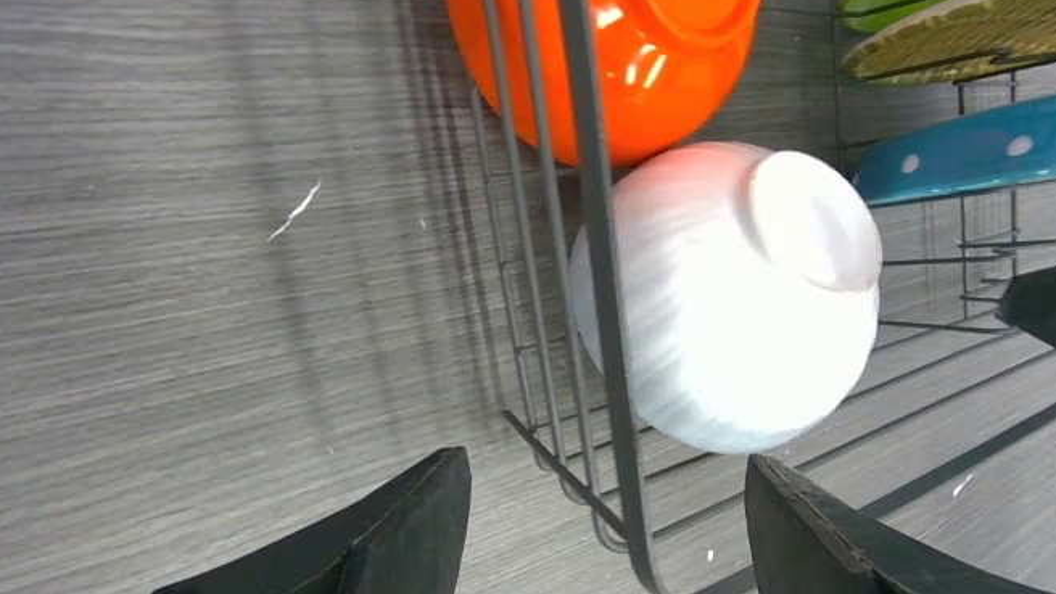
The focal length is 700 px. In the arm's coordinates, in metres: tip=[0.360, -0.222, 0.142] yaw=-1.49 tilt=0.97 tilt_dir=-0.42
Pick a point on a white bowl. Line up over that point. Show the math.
White bowl: pixel (746, 231)
Going straight down, the gripper lands at: (407, 410)
Error right in the picture ≈ 0.076 m
Error up in the picture ≈ 0.060 m
Picture right, in the arm's axes = (cos(yaw), sin(yaw)) = (cos(-1.49), sin(-1.49)) = (0.081, -0.997)
Picture up, in the arm's axes = (-sin(yaw), cos(yaw)) = (0.997, 0.081)
Move = error right × picture right + error up × picture up = 0.076 × (0.081, -0.997) + 0.060 × (0.997, 0.081) = (0.066, -0.071) m
Goal = tip + move = (0.360, -0.222) + (0.066, -0.071) = (0.426, -0.293) m
Distance to move = √(0.066² + (-0.071)²) = 0.097 m
Lined up already (within 0.02 m)? 0.097 ≥ 0.02, so no
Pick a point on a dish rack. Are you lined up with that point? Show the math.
Dish rack: pixel (552, 425)
Going straight down, the gripper lands at: (407, 410)
Error right in the picture ≈ 0.045 m
Error up in the picture ≈ -0.006 m
Picture right, in the arm's axes = (cos(yaw), sin(yaw)) = (cos(-1.49), sin(-1.49)) = (0.081, -0.997)
Picture up, in the arm's axes = (-sin(yaw), cos(yaw)) = (0.997, 0.081)
Move = error right × picture right + error up × picture up = 0.045 × (0.081, -0.997) + (-0.006) × (0.997, 0.081) = (-0.002, -0.045) m
Goal = tip + move = (0.360, -0.222) + (-0.002, -0.045) = (0.358, -0.267) m
Distance to move = √((-0.002)² + (-0.045)²) = 0.045 m
Lined up (within 0.02 m)? 0.045 ≥ 0.02, so no
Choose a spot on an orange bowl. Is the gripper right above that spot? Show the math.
Orange bowl: pixel (670, 34)
Going straight down, the gripper lands at: (407, 410)
Error right in the picture ≈ 0.052 m
Error up in the picture ≈ 0.116 m
Picture right, in the arm's axes = (cos(yaw), sin(yaw)) = (cos(-1.49), sin(-1.49)) = (0.081, -0.997)
Picture up, in the arm's axes = (-sin(yaw), cos(yaw)) = (0.997, 0.081)
Move = error right × picture right + error up × picture up = 0.052 × (0.081, -0.997) + 0.116 × (0.997, 0.081) = (0.120, -0.042) m
Goal = tip + move = (0.360, -0.222) + (0.120, -0.042) = (0.480, -0.264) m
Distance to move = √(0.120² + (-0.042)²) = 0.127 m
Lined up (within 0.02 m)? 0.127 ≥ 0.02, so no
